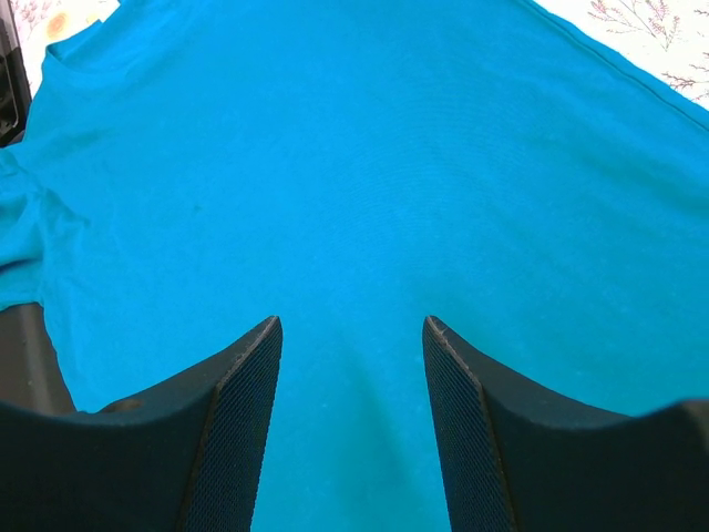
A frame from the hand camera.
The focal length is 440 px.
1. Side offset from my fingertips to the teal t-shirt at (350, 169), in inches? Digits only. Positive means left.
0.1
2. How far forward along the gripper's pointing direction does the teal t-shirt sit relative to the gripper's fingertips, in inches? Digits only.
6.5
